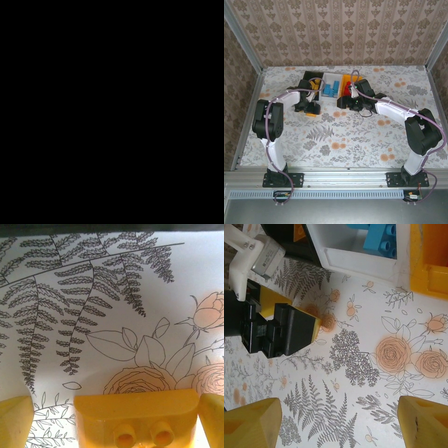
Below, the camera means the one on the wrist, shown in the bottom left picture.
Is the yellow-orange brick @ (141, 415) on the gripper's right or left side?
right
please estimate depth for the yellow-orange brick @ (141, 415)
3.0 inches
